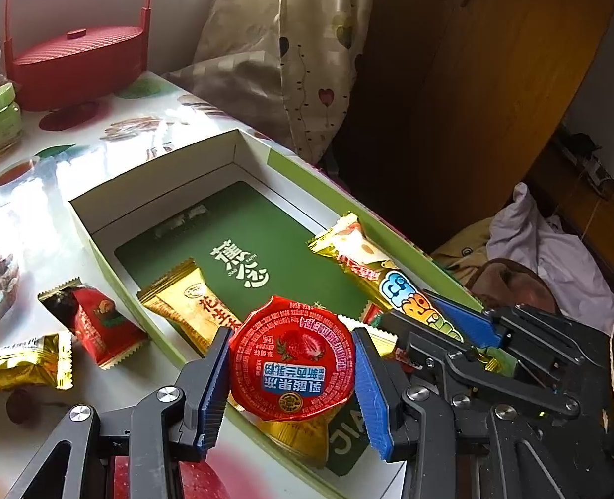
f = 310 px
Out of the spot at pixel 76,239 and the spot at pixel 283,178, closest to the camera is the spot at pixel 76,239.
The depth of the spot at pixel 174,73 is 0.549 m.
Of the spot at pixel 513,209 and the spot at pixel 125,63, the one in front from the camera's view is the spot at pixel 125,63.
Seen from the camera, the spot at pixel 395,5 lies at a depth of 0.588 m.
The straight-line distance between the spot at pixel 76,239 and the spot at pixel 125,63 is 0.300 m.
The range from the camera to the spot at pixel 120,50 is 0.282 m.
The straight-line distance between the spot at pixel 283,178 and the spot at pixel 395,5 is 0.737 m.
